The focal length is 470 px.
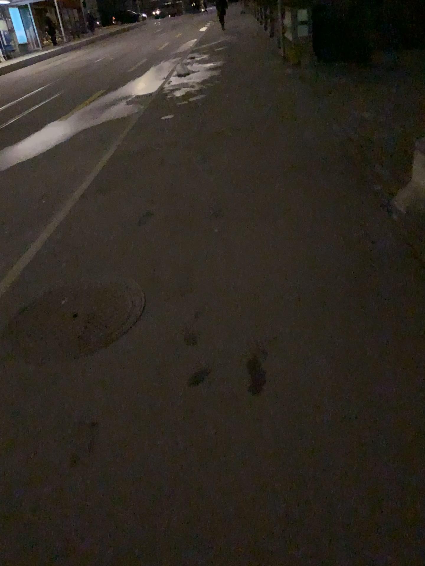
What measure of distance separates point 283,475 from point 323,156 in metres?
3.15

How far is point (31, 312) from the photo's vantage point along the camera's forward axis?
103 inches

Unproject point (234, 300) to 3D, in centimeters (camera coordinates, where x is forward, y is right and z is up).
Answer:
(235, 12, -12)

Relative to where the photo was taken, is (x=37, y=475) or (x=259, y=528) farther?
(x=37, y=475)

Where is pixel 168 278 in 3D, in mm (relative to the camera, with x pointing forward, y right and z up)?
(2656, -245, -10)

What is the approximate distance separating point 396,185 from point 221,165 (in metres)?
1.63

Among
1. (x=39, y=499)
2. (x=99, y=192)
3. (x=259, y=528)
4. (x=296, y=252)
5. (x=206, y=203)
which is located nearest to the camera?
(x=259, y=528)

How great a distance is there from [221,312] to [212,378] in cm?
46

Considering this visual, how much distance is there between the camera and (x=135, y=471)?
1575 mm

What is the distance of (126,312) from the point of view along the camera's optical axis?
8.00 ft

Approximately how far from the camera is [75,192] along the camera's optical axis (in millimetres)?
4508

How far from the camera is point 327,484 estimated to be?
142 centimetres

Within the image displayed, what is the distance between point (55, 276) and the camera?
9.61 feet

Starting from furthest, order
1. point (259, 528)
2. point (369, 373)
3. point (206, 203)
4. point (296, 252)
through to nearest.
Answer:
point (206, 203) → point (296, 252) → point (369, 373) → point (259, 528)

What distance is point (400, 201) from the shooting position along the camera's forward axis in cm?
288

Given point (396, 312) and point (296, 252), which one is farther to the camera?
point (296, 252)

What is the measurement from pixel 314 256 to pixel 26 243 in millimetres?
2313

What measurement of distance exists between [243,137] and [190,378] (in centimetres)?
361

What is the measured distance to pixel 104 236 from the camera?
10.9 feet

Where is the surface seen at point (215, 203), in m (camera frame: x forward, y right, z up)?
(3.54, 0.02, 0.55)

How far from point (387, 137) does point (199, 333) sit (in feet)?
10.1

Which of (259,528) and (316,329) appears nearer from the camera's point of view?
(259,528)

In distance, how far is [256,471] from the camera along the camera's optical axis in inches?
59.1
